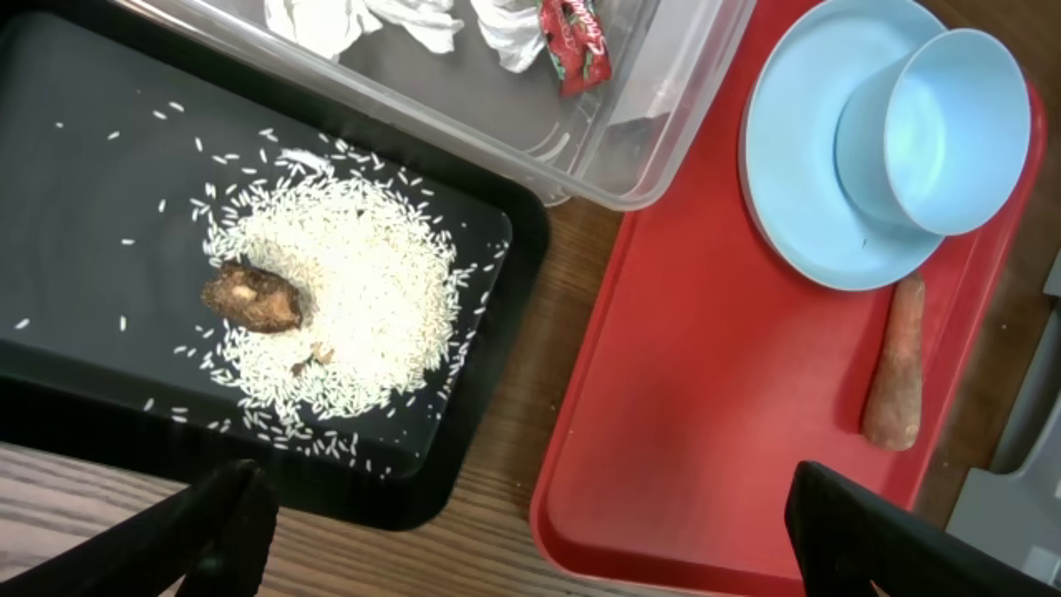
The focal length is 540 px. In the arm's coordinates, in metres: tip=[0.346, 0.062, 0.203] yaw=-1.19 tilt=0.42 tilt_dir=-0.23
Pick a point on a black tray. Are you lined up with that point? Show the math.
Black tray: pixel (96, 67)
Where the gripper would land: (433, 318)
Error right in the picture ≈ -0.151 m
Error up in the picture ≈ 0.120 m
Picture right, in the arm's axes = (cos(yaw), sin(yaw)) = (cos(-1.19), sin(-1.19)) = (0.372, -0.928)
Picture up, in the arm's axes = (-sin(yaw), cos(yaw)) = (0.928, 0.372)
Move = error right * picture right + error up * picture up = -0.151 * (0.372, -0.928) + 0.120 * (0.928, 0.372) = (0.055, 0.185) m
New position = tip + move = (0.346, 0.062) + (0.055, 0.185) = (0.401, 0.247) m
Length of the move = sqrt(0.055^2 + 0.185^2) = 0.193 m
Lined up (within 0.02 m)? 0.193 >= 0.02, so no
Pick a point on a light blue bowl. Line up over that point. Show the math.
Light blue bowl: pixel (934, 133)
Where the gripper would land: (433, 318)
Error right in the picture ≈ 0.337 m
Error up in the picture ≈ 0.119 m
Picture right, in the arm's axes = (cos(yaw), sin(yaw)) = (cos(-1.19), sin(-1.19)) = (0.372, -0.928)
Picture up, in the arm's axes = (-sin(yaw), cos(yaw)) = (0.928, 0.372)
Move = error right * picture right + error up * picture up = 0.337 * (0.372, -0.928) + 0.119 * (0.928, 0.372) = (0.236, -0.268) m
New position = tip + move = (0.346, 0.062) + (0.236, -0.268) = (0.582, -0.206) m
Length of the move = sqrt(0.236^2 + (-0.268)^2) = 0.357 m
Lined up before the move (within 0.02 m)? 0.357 >= 0.02, so no
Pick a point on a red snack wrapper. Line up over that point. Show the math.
Red snack wrapper: pixel (581, 75)
Where the gripper would land: (433, 318)
Error right in the picture ≈ 0.071 m
Error up in the picture ≈ 0.126 m
Picture right, in the arm's axes = (cos(yaw), sin(yaw)) = (cos(-1.19), sin(-1.19)) = (0.372, -0.928)
Picture up, in the arm's axes = (-sin(yaw), cos(yaw)) = (0.928, 0.372)
Move = error right * picture right + error up * picture up = 0.071 * (0.372, -0.928) + 0.126 * (0.928, 0.372) = (0.143, -0.019) m
New position = tip + move = (0.346, 0.062) + (0.143, -0.019) = (0.489, 0.043) m
Length of the move = sqrt(0.143^2 + (-0.019)^2) = 0.144 m
Lined up before the move (within 0.02 m)? 0.144 >= 0.02, so no
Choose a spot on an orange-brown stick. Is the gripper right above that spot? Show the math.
Orange-brown stick: pixel (889, 420)
Where the gripper would land: (433, 318)
Error right in the picture ≈ 0.310 m
Error up in the picture ≈ -0.078 m
Picture right, in the arm's axes = (cos(yaw), sin(yaw)) = (cos(-1.19), sin(-1.19)) = (0.372, -0.928)
Picture up, in the arm's axes = (-sin(yaw), cos(yaw)) = (0.928, 0.372)
Move = error right * picture right + error up * picture up = 0.310 * (0.372, -0.928) + (-0.078) * (0.928, 0.372) = (0.043, -0.317) m
New position = tip + move = (0.346, 0.062) + (0.043, -0.317) = (0.389, -0.255) m
Length of the move = sqrt(0.043^2 + (-0.317)^2) = 0.320 m
Lined up (within 0.02 m)? 0.320 >= 0.02, so no
